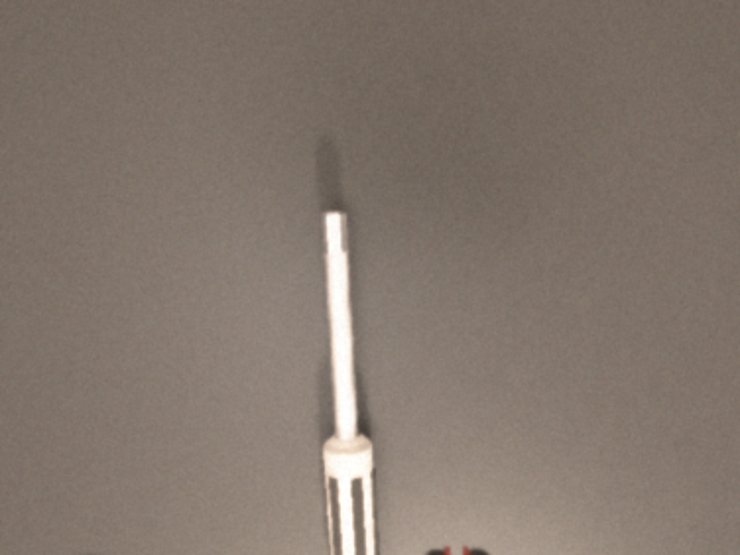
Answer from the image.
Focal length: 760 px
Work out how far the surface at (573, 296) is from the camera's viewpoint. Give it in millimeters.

203

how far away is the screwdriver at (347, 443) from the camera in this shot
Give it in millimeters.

203

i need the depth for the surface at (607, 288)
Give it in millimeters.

202

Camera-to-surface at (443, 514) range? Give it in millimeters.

219

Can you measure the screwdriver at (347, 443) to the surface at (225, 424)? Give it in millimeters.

37

